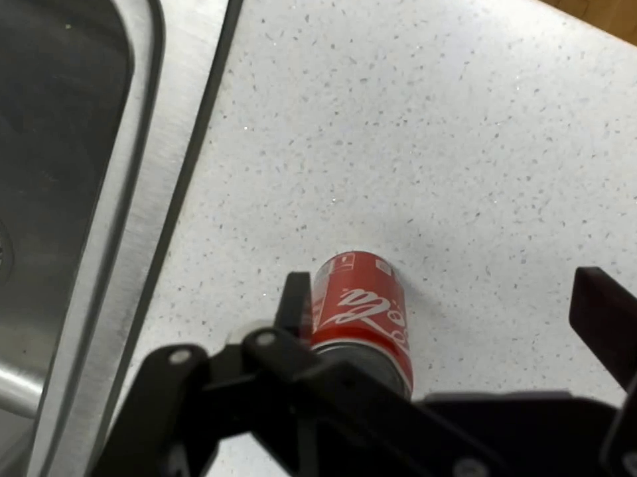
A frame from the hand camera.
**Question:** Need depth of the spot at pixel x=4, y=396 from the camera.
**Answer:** 460 mm

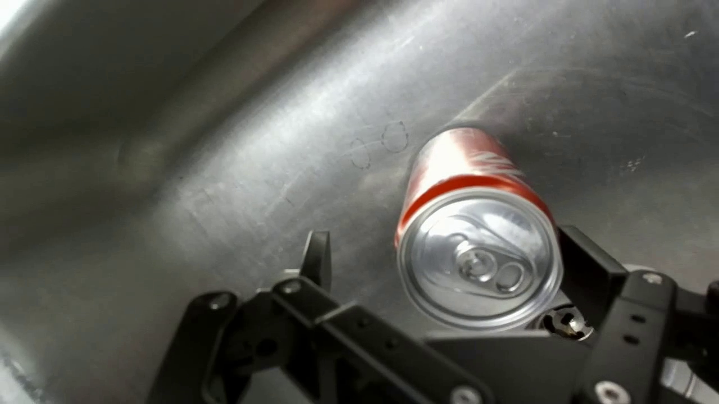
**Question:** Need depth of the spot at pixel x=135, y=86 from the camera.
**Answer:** 190 mm

